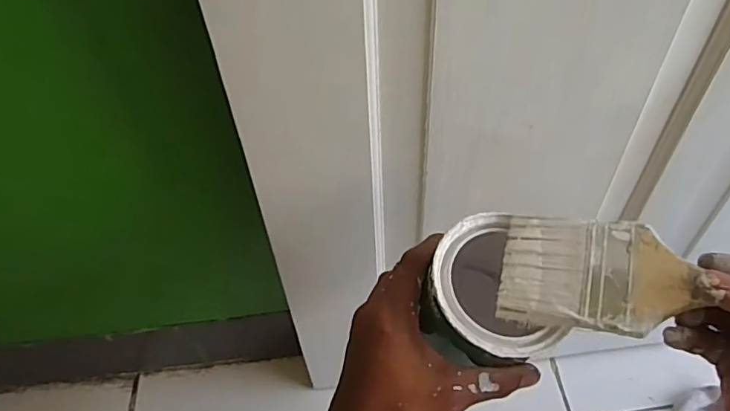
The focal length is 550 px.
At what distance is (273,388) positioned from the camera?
30.57 inches

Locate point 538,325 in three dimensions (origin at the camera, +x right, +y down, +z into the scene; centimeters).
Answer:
(10.9, 7.5, 33.1)

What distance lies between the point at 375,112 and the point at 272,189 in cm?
11.0

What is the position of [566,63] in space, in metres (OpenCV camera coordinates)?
(0.149, -0.105, 0.397)

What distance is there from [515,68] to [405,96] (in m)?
0.084

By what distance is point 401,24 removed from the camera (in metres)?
0.377

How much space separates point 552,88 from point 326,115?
0.567 feet

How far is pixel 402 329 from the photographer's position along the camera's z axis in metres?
0.351

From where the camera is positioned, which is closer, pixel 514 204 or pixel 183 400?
pixel 514 204

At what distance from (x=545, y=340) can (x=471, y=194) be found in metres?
0.192

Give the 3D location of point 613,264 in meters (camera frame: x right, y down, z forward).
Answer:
(0.154, 0.037, 0.326)

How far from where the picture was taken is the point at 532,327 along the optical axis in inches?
13.03

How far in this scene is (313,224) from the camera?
51.5 centimetres

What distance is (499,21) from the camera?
0.369 meters

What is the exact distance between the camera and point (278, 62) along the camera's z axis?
0.377 m

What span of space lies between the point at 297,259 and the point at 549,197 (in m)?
0.251

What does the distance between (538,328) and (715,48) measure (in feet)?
0.872

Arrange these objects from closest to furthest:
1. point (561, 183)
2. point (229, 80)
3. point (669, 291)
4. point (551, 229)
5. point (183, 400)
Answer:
point (669, 291) < point (551, 229) < point (229, 80) < point (561, 183) < point (183, 400)

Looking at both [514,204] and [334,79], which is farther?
[514,204]

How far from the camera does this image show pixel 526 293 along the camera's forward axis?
1.091 ft

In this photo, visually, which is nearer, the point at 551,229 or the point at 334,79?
the point at 551,229

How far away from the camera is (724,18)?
387 millimetres

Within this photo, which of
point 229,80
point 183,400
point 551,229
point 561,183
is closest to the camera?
point 551,229
